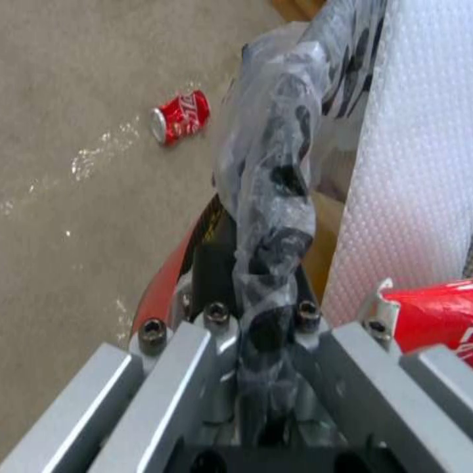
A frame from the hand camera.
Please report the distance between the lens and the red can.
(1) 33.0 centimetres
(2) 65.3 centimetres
(2) 65.3 centimetres

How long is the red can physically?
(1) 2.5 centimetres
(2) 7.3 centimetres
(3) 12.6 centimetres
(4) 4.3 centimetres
(3) 12.6 centimetres

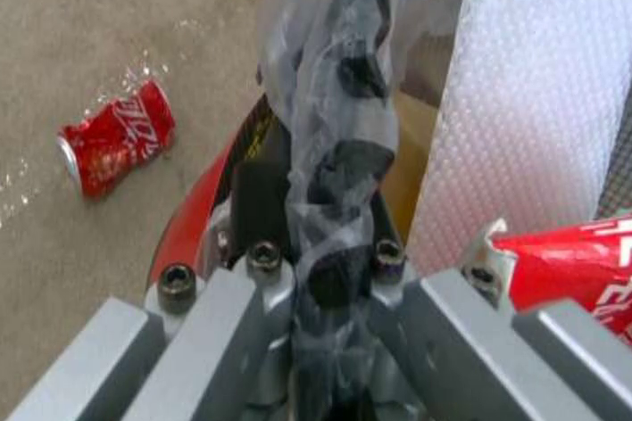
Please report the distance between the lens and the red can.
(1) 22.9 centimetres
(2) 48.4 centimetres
(2) 48.4 centimetres

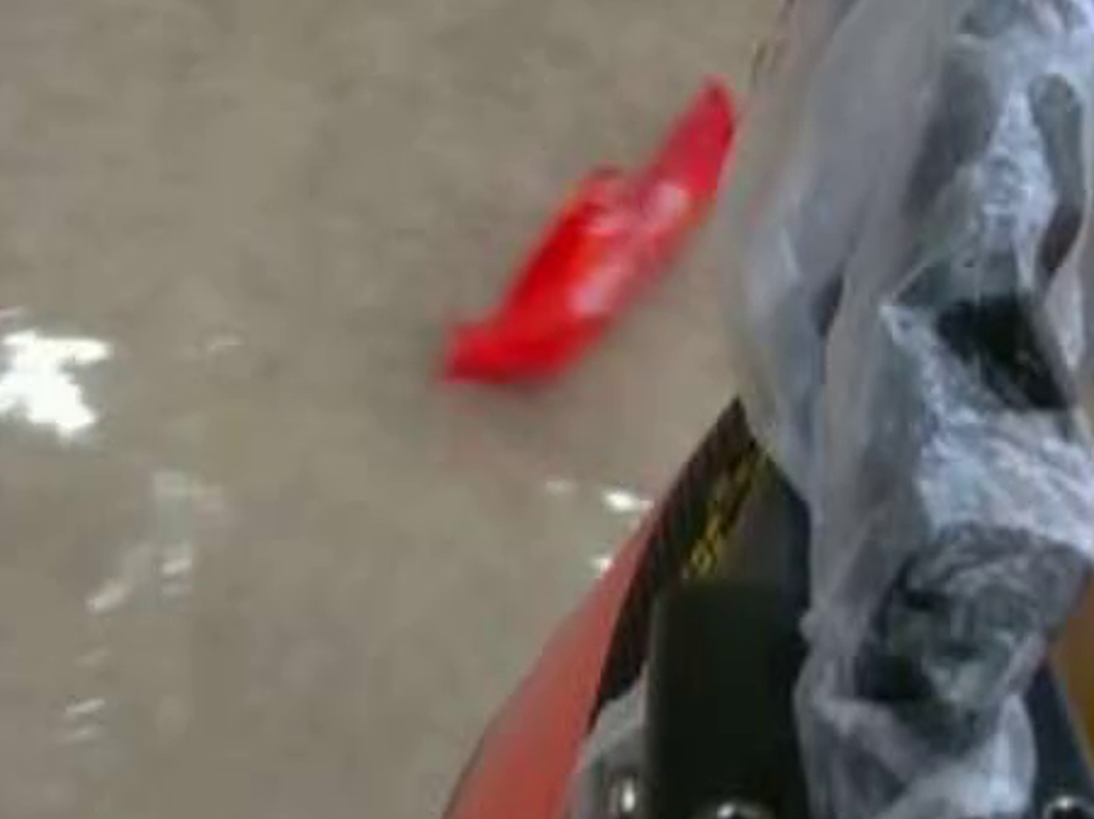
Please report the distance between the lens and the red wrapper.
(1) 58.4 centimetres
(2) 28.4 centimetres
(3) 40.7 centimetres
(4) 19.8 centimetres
(1) 58.4 centimetres

